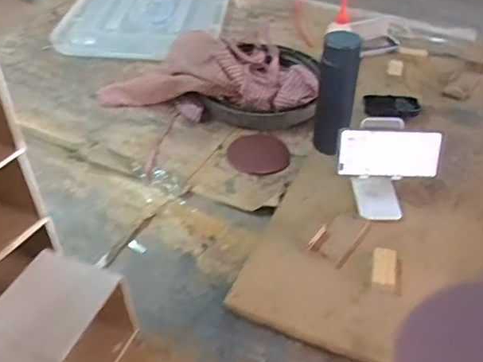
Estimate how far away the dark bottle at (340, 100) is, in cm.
83.3
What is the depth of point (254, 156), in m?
0.880
